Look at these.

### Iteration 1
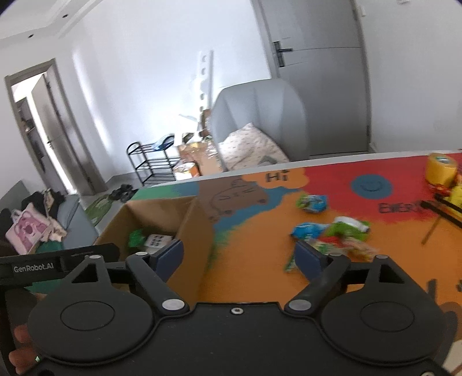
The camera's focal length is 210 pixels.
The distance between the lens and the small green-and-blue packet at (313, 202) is 0.37 m.
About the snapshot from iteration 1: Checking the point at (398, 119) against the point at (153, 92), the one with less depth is the point at (398, 119).
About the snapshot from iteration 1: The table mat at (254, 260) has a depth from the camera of 0.33 m.

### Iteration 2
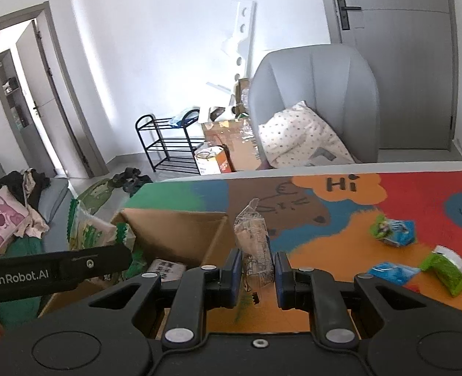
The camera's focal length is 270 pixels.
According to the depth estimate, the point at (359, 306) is 0.08 m from the camera.
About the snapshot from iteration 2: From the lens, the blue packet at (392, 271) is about 0.24 m away.
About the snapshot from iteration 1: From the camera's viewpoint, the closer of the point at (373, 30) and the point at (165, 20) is the point at (373, 30).
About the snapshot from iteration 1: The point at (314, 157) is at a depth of 2.04 m.
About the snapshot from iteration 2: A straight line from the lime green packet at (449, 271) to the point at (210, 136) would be 1.79 m long.
